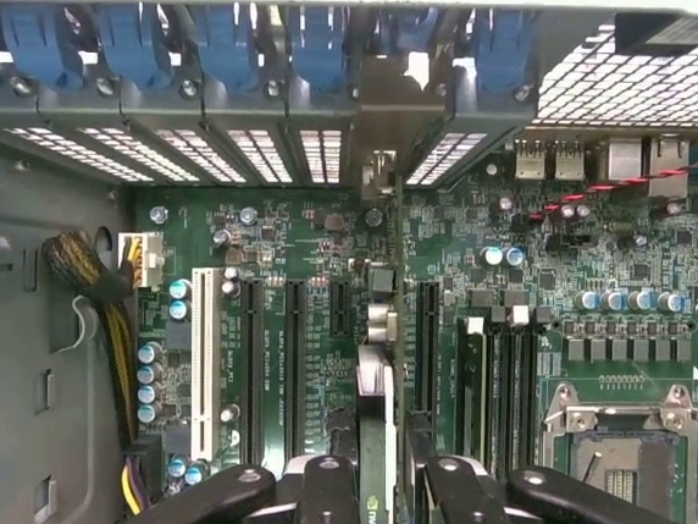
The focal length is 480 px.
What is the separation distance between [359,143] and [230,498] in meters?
0.103

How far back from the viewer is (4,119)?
121 mm

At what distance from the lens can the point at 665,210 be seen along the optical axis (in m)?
0.223

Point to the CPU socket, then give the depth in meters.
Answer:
[624, 445], 0.226 meters

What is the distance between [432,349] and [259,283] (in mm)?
86

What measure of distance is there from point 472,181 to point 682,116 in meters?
0.084

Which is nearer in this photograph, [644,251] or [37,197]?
[37,197]

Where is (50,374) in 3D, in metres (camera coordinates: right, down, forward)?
(-0.106, 0.040, 0.168)

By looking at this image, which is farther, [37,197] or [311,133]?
[37,197]

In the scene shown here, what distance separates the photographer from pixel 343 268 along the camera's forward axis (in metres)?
0.226

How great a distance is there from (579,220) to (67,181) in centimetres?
22.0

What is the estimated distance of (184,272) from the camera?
224 millimetres

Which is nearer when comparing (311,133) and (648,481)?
(311,133)

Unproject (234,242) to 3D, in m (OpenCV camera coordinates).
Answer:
(-0.053, -0.009, 0.224)

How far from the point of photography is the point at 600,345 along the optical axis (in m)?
0.222

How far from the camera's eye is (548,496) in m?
0.092

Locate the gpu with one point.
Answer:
[376, 397]

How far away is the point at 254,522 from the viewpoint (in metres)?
0.092

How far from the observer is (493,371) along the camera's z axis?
0.734 ft
